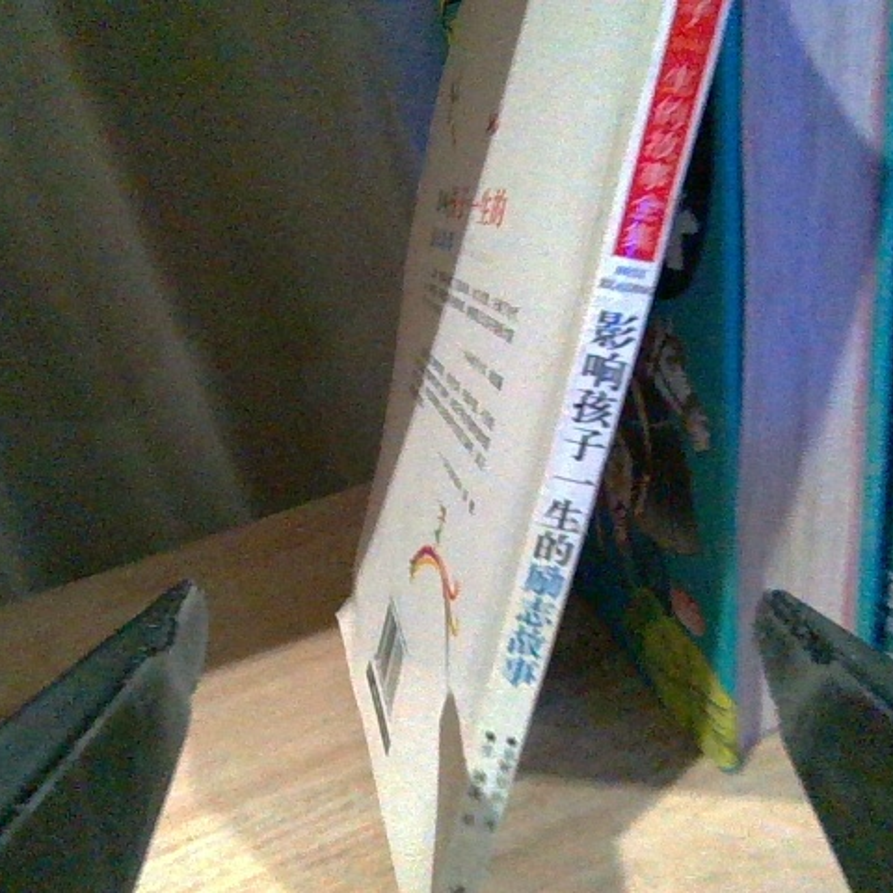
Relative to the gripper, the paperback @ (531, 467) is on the right.
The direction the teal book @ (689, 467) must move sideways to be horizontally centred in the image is left.
